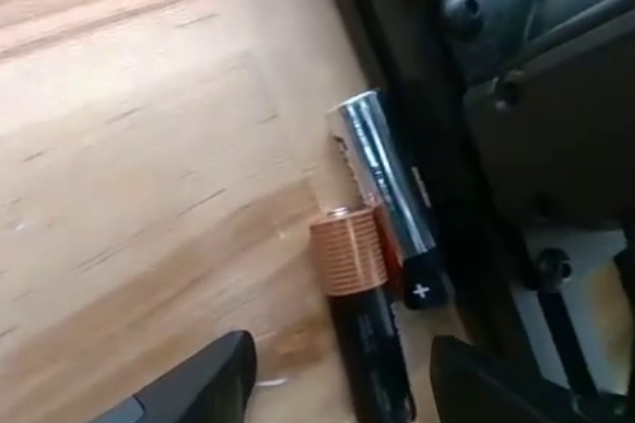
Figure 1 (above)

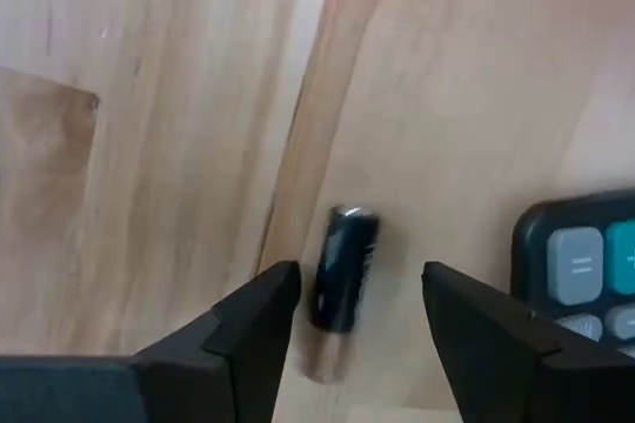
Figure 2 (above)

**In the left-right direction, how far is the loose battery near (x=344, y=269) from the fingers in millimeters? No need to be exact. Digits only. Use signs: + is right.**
-6

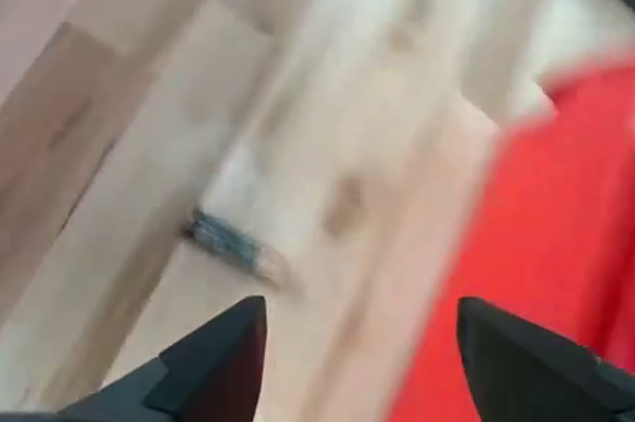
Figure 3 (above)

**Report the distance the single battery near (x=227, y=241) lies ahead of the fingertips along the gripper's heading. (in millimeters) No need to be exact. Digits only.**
106

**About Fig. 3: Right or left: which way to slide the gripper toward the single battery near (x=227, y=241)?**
left

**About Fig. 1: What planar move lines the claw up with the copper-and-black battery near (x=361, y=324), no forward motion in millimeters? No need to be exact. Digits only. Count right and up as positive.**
[+3, +10]

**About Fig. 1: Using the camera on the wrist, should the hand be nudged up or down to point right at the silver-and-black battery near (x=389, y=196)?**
up

